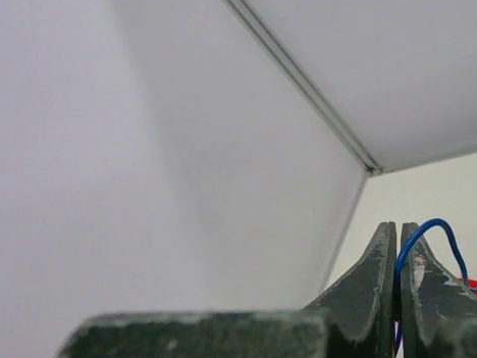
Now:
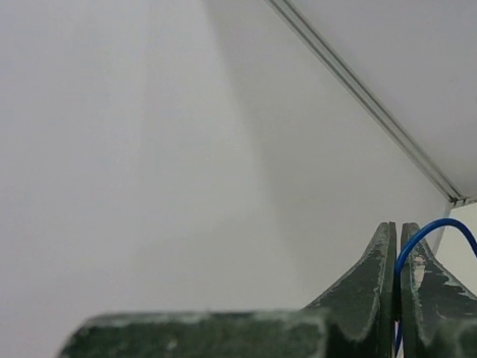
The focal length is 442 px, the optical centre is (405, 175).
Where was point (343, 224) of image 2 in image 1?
[251, 191]
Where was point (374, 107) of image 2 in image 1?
[289, 67]
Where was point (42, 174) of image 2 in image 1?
out of view
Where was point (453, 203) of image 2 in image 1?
[369, 172]
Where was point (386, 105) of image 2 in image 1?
[303, 66]
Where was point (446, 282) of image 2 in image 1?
on the gripper
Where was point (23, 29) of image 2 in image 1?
out of view
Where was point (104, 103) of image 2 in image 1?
out of view
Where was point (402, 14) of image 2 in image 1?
out of view
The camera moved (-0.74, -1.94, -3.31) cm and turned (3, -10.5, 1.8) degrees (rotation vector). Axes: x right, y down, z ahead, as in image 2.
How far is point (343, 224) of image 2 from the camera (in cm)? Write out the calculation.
Same point in image 1: (251, 191)
Lens distortion: small
Without the rotation = (251, 191) rotated by (-3, 10.5, -1.8) degrees = (338, 216)
Disparity in y = 216 - 224 = -8 px, too small to triangulate
Estimated depth ~ 89.7 cm
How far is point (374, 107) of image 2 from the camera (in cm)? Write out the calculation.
Same point in image 1: (289, 67)
Lens distortion: small
Without the rotation = (289, 67) rotated by (-3, 10.5, -1.8) degrees = (370, 96)
Disparity in y = 96 - 107 = -11 px
Pixels from centre = 96 - 175 = -79 px
Depth = (focal length * move down - pixels from centre * move ahead) / disparity = (442 * (-1.94) - (-79) * (-3.31)) / (-11) = (-857.48 - 261.49) / (-11) = -1118.97 / (-11) = 101.7 cm
